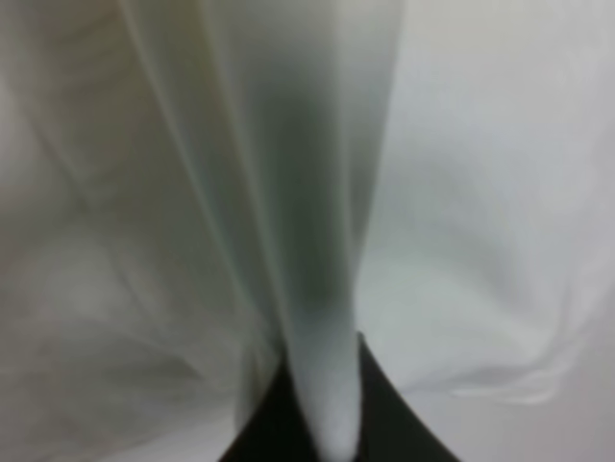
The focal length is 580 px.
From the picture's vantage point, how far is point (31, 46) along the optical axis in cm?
12.2

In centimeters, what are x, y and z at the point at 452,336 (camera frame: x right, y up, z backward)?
(5.4, -3.7, -21.3)

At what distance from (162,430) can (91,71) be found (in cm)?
8.0

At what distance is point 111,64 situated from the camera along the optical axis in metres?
0.128

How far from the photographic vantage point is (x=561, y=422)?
0.279 feet

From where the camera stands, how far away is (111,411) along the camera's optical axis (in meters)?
0.175

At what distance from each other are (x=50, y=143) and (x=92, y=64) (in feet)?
0.067

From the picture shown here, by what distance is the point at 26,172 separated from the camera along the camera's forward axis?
133 millimetres

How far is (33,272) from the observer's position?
0.479ft

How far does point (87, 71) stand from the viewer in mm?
127

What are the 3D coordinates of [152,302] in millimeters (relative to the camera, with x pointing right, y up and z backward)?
(-42, -19, -160)

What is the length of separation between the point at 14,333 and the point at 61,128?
61 mm

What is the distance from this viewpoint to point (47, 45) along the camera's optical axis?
0.122 meters

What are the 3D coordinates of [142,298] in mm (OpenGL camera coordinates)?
(-44, -17, -159)

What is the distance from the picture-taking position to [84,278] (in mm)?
150
